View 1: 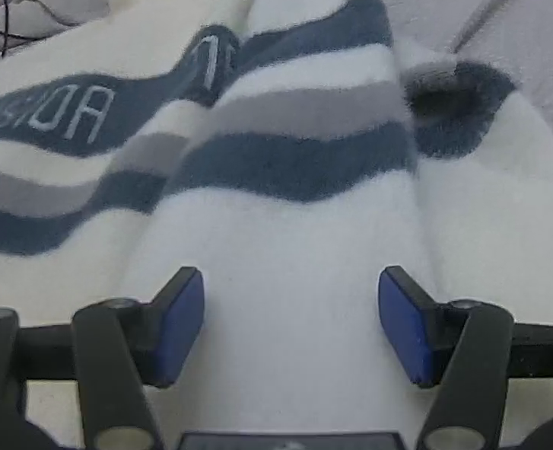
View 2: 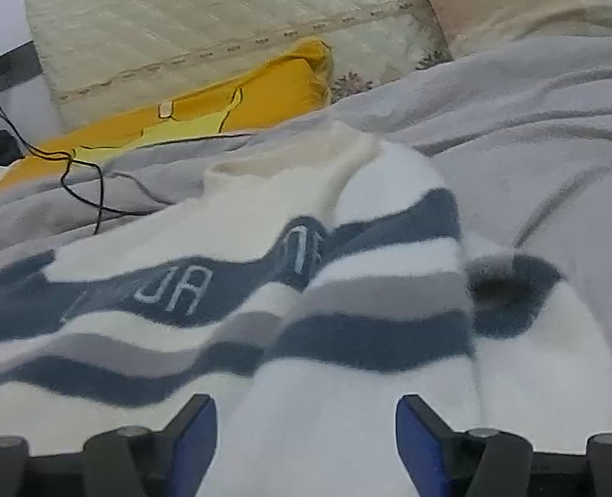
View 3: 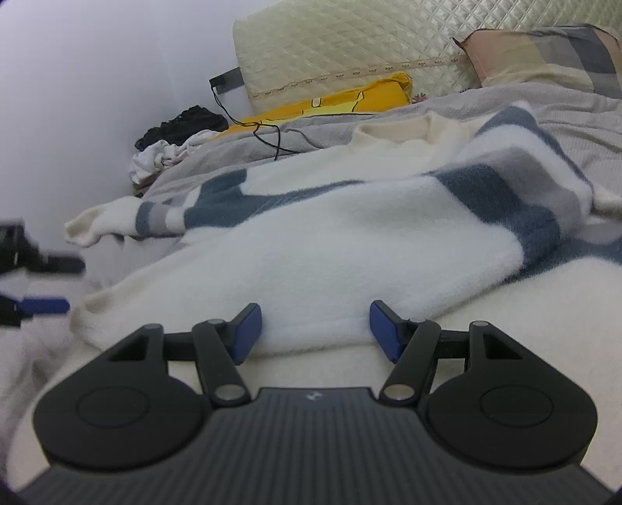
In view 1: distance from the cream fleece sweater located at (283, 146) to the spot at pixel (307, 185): 3 cm.
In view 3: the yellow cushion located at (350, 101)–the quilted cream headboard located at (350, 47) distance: 33 cm.
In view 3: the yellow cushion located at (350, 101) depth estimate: 70 cm.
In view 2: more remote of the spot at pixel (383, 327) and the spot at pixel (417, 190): The spot at pixel (417, 190).
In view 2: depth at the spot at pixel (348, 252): 36 cm.
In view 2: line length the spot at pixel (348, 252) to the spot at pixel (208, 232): 23 cm.
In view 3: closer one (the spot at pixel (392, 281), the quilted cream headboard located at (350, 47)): The spot at pixel (392, 281).
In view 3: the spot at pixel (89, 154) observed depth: 82 cm.
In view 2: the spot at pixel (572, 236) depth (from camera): 37 cm.
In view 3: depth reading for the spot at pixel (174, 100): 123 cm.
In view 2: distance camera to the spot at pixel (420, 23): 104 cm.
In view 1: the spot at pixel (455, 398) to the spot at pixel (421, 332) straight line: 3 cm.
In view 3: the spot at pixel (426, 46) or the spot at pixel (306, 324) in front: The spot at pixel (306, 324).
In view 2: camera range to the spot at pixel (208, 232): 56 cm.
